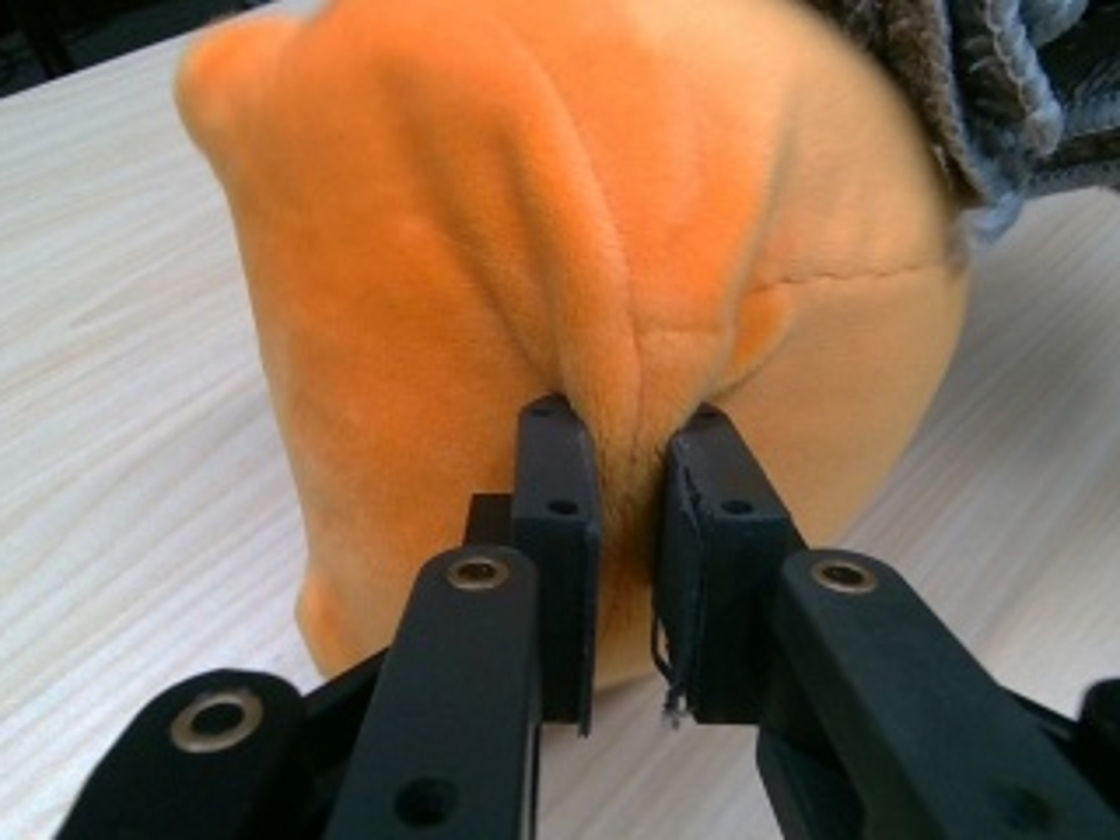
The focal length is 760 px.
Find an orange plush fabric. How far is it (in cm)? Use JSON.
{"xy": [596, 201], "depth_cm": 9.9}
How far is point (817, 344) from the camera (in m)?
0.10
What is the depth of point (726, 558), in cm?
7.6
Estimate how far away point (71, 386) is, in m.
0.22
